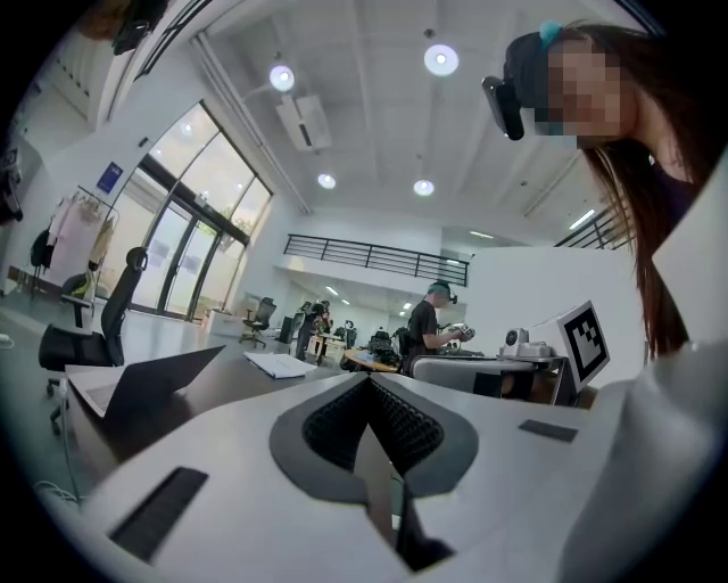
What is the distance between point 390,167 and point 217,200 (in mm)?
4567

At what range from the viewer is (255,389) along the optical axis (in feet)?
1.76

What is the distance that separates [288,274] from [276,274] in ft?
1.38

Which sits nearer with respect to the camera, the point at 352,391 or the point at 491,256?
the point at 352,391

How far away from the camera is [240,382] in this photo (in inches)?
21.57

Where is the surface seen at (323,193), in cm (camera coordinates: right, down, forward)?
(-146.5, -338.0, 546.5)

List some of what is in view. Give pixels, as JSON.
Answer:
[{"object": "laptop", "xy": [142, 382]}]

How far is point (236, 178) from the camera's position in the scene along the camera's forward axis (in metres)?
3.27

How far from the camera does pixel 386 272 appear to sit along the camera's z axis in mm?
4981

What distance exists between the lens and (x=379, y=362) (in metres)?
1.85

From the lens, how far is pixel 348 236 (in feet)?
17.75

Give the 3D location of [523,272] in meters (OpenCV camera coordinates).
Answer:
(2.997, -0.318, 2.569)

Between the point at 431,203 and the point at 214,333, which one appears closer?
the point at 214,333

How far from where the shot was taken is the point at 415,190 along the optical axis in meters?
4.31

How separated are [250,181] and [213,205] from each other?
4.523 feet

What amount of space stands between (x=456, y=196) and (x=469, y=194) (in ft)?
1.39

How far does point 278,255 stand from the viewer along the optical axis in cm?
531.0

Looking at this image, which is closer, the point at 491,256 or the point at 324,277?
the point at 491,256
